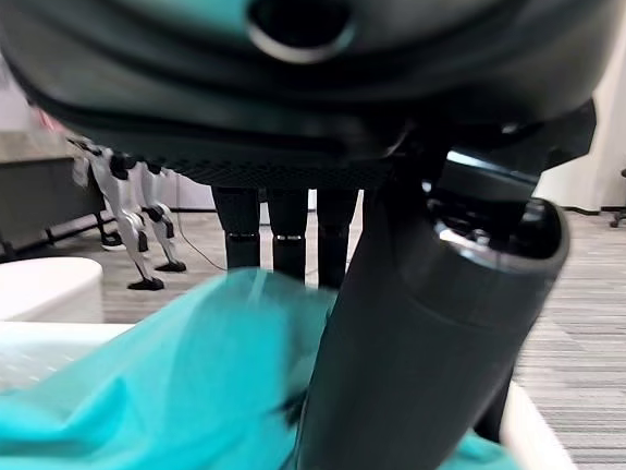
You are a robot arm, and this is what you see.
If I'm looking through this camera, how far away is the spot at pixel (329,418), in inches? around 3.1 in
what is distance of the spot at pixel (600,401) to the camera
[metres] around 0.857 m
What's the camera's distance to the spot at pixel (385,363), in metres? around 0.064 m
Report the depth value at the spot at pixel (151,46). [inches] around 1.8 in
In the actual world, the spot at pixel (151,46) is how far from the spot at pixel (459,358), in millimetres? around 70 mm
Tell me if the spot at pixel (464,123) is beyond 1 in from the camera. yes
